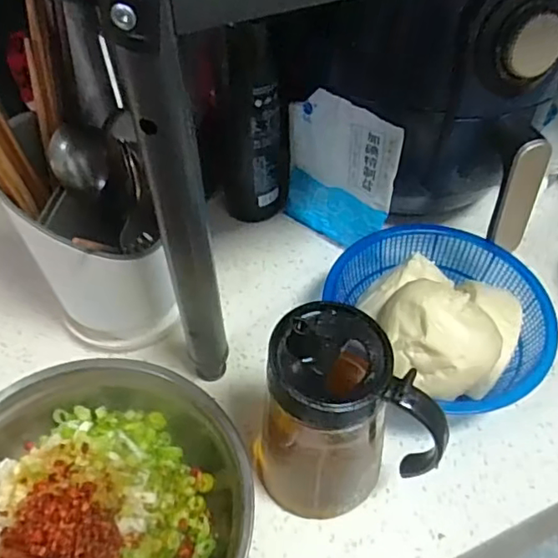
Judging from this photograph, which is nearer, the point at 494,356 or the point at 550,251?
the point at 494,356

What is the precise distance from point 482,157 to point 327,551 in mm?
350

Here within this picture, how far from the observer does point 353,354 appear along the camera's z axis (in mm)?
340

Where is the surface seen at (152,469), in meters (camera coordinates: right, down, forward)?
(-0.092, 0.139, 0.417)

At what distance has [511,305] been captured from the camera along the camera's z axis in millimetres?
465

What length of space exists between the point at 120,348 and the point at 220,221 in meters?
0.174

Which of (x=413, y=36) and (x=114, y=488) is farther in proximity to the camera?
(x=413, y=36)

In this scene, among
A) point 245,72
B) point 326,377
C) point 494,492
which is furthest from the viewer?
point 245,72

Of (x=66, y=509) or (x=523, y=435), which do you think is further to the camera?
(x=523, y=435)

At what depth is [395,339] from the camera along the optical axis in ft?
1.339

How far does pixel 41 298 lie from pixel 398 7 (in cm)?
40.8

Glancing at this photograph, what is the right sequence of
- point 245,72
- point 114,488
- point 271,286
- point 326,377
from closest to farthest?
point 326,377 < point 114,488 < point 245,72 < point 271,286

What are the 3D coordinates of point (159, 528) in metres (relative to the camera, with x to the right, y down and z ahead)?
(-0.083, 0.173, 0.399)

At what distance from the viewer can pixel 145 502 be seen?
39.8 cm

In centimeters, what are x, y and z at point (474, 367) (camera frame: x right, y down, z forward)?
(13.5, 6.1, 39.6)

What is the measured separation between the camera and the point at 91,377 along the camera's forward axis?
1.473 feet

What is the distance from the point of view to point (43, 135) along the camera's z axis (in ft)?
1.384

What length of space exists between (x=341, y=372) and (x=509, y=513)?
0.644 ft

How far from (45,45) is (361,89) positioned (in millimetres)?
254

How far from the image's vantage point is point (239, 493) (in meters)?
0.382

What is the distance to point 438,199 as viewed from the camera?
56.8cm

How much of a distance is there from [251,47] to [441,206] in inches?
9.63

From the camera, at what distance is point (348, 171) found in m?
0.539
